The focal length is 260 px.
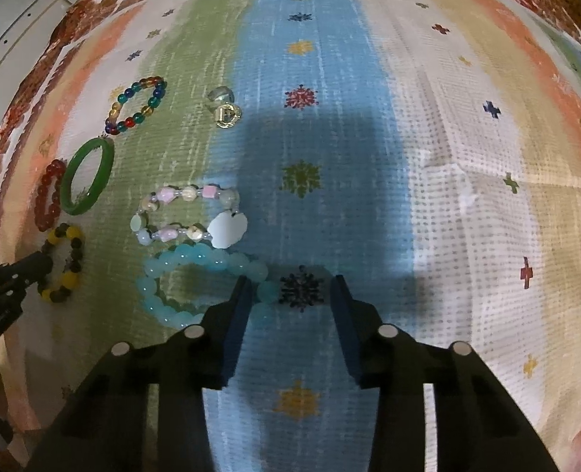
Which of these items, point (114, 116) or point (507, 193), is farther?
point (114, 116)

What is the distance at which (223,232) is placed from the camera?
129 mm

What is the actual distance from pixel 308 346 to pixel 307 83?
15.9cm

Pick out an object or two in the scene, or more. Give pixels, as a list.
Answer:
- pale blue bead bracelet [193,282]

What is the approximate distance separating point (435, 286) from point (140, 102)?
0.847ft

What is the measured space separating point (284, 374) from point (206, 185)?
0.111 meters

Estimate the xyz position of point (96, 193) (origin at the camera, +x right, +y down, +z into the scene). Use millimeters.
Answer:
(-152, -31, 154)

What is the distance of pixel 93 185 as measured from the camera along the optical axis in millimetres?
152

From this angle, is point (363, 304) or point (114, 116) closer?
point (363, 304)

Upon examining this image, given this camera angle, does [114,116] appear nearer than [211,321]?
No

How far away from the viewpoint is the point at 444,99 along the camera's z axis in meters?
0.133

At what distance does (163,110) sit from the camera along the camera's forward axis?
16.6 cm

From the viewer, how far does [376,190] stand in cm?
12.6

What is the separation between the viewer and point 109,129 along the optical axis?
17.1 centimetres

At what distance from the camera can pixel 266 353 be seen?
114 millimetres

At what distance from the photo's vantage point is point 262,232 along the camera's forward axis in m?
0.130

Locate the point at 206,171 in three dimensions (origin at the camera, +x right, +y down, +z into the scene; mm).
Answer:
(-51, -38, 144)

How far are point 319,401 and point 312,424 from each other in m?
0.015
